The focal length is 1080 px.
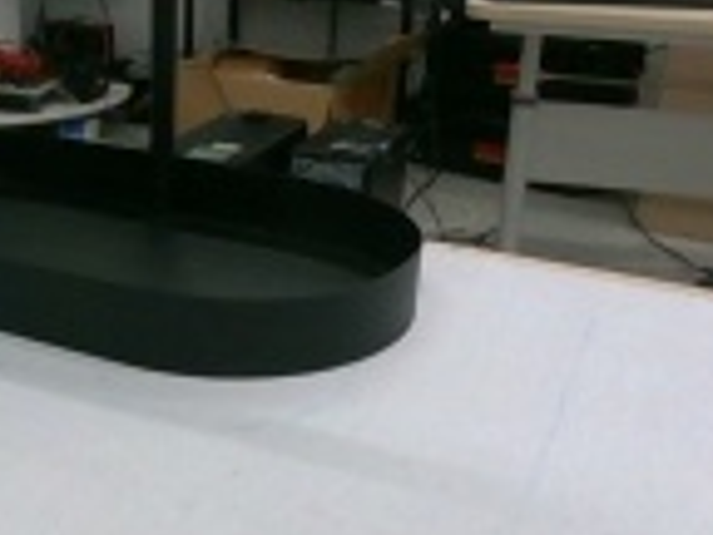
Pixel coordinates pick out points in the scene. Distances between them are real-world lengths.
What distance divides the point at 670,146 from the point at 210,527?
1753 mm

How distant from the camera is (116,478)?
305 mm

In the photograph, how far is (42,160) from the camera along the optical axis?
53.6cm

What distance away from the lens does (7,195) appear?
1.771ft

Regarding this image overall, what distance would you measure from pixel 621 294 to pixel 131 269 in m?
0.211

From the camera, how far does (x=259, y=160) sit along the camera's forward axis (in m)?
1.826

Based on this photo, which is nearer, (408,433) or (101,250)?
(408,433)

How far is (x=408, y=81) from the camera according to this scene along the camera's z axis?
9.984 feet

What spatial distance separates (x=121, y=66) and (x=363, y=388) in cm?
316.0

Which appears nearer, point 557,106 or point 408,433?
point 408,433

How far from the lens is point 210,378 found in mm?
370

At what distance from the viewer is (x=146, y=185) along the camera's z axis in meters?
0.518

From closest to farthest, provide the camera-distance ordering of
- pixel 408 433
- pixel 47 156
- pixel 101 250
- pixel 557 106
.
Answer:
pixel 408 433, pixel 101 250, pixel 47 156, pixel 557 106

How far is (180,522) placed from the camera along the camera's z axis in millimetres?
288

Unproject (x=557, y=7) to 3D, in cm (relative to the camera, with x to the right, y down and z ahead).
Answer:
(26.4, -34.8, 147.3)

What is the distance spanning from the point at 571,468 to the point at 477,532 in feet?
0.164

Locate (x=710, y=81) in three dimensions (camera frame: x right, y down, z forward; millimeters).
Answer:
(795, -422, 2532)

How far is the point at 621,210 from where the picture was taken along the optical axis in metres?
2.859

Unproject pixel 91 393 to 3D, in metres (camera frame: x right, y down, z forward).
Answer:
(-0.089, 0.042, 0.353)

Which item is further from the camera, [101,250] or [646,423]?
[101,250]

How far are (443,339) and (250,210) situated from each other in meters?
0.137

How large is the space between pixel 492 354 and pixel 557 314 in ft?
0.177

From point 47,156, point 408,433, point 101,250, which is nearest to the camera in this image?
point 408,433
